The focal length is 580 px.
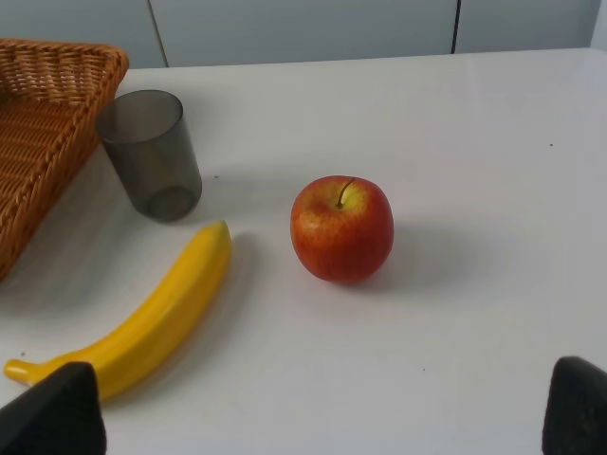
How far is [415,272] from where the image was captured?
1.499ft

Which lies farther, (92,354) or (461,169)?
(461,169)

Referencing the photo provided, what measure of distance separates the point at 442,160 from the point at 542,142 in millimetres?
97

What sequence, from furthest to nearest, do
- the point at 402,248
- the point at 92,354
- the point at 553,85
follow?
the point at 553,85, the point at 402,248, the point at 92,354

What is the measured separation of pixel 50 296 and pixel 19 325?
0.102ft

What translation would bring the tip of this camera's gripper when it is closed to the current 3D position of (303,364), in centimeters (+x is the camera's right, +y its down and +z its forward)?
(-0.4, 6.6, 28.9)

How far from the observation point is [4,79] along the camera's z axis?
61.8 cm

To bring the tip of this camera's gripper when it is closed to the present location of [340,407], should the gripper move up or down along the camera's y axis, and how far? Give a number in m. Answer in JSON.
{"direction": "down", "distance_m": 0.090}

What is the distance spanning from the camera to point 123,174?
47.3 cm

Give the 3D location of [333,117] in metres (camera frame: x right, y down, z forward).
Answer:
(0.028, -0.115, 0.593)

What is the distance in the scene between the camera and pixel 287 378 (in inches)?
15.88

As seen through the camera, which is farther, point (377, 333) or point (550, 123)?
point (550, 123)

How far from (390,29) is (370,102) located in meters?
0.153

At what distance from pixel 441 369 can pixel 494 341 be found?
0.148 feet

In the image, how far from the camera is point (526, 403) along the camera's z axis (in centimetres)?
38.4

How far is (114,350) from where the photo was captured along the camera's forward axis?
0.380 meters

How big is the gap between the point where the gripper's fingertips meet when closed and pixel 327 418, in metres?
0.280

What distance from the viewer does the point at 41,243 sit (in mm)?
500

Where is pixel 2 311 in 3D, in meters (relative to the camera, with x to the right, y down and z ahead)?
(-0.237, 0.065, 0.457)

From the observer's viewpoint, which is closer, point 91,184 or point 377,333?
point 377,333

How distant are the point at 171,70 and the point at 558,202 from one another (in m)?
0.437

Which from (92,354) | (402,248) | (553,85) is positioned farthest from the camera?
(553,85)

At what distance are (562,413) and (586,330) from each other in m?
0.344

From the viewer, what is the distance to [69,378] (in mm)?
107

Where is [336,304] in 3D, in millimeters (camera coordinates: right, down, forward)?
(23, 58, 441)

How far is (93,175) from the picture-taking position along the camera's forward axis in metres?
0.552

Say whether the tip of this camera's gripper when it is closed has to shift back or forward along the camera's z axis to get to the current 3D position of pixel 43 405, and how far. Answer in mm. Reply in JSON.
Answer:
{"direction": "back", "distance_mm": 24}
